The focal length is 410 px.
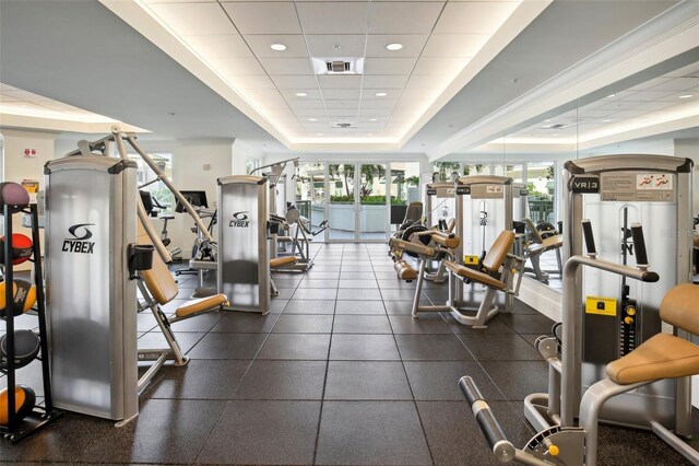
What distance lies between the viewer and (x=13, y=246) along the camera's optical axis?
208cm

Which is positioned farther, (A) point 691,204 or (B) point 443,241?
(B) point 443,241

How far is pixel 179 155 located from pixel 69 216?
746 cm

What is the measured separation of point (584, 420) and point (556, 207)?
4.61 metres

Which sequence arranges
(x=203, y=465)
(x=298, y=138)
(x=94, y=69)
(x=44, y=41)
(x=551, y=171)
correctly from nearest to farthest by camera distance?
1. (x=203, y=465)
2. (x=44, y=41)
3. (x=94, y=69)
4. (x=551, y=171)
5. (x=298, y=138)

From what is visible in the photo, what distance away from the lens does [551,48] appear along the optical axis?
361 cm

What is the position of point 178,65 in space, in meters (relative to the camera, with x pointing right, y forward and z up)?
(-1.71, 4.09, 1.68)

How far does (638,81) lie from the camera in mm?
3721

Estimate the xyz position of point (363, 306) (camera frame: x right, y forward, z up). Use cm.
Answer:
(16, 479, -86)

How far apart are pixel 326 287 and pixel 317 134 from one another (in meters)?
5.22

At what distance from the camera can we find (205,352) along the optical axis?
130 inches

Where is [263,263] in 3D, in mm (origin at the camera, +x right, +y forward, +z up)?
(-931, 4441, -326)

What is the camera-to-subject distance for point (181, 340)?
3.60 metres

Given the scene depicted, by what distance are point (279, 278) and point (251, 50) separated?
137 inches

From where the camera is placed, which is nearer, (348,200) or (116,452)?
(116,452)

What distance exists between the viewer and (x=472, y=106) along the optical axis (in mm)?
5918

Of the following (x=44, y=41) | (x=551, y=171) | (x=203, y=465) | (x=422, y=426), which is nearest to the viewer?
(x=203, y=465)

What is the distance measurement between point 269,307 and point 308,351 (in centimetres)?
137

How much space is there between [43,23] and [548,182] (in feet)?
20.3

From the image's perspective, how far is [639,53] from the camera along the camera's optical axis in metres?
3.39

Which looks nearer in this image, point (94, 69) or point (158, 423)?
point (158, 423)

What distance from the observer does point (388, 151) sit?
36.4 feet

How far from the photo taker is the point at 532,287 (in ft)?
16.1
